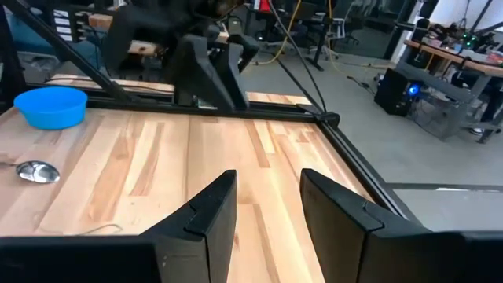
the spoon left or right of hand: left
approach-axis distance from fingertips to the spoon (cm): 25.6
